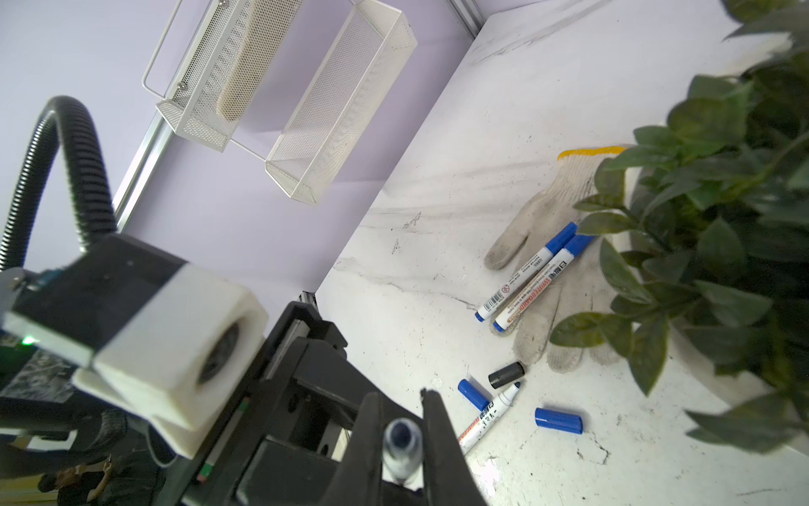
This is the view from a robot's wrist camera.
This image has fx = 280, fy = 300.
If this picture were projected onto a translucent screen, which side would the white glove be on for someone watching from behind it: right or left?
left
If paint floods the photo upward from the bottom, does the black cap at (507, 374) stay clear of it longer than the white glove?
no
